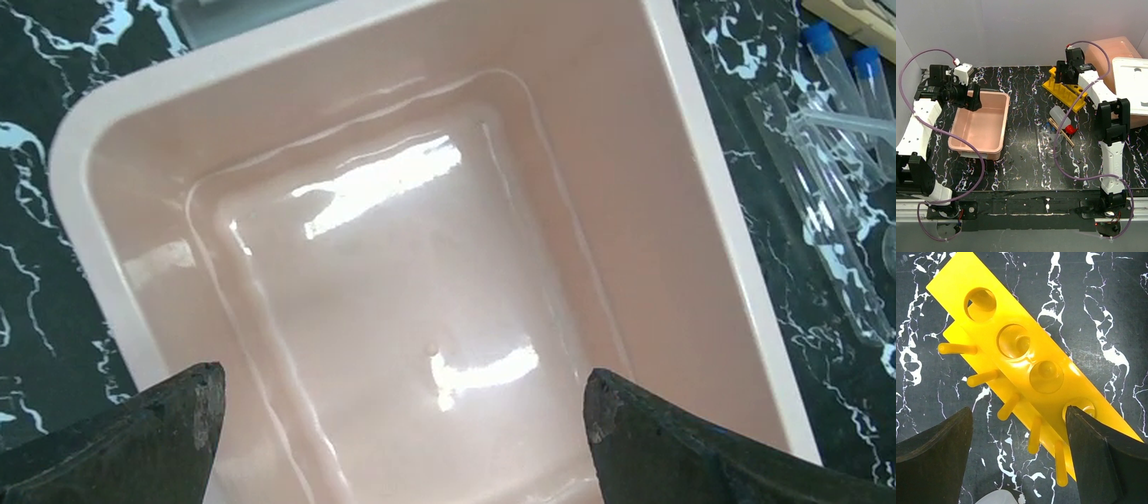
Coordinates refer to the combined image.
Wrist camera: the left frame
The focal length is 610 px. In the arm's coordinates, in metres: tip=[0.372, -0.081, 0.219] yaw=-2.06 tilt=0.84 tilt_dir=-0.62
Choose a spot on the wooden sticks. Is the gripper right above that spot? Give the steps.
Wooden sticks: pixel (877, 21)
Where the gripper would land: (353, 317)
Offset right in the picture ≈ 0.302 m
Offset up in the picture ≈ 0.172 m
Picture right, in the arm's axes = (cos(yaw), sin(yaw)) = (cos(-2.06), sin(-2.06)) = (-0.470, -0.883)
Picture up, in the arm's axes = (-sin(yaw), cos(yaw)) = (0.883, -0.470)
Move = offset right * picture right + offset up * picture up = 0.302 * (-0.470, -0.883) + 0.172 * (0.883, -0.470) = (0.010, -0.348) m
Target = tip + move = (0.372, -0.081) + (0.010, -0.348) = (0.382, -0.429) m
Distance to move = sqrt(0.010^2 + (-0.348)^2) = 0.348 m
Lined up (within 0.02 m)? 0.348 >= 0.02, so no
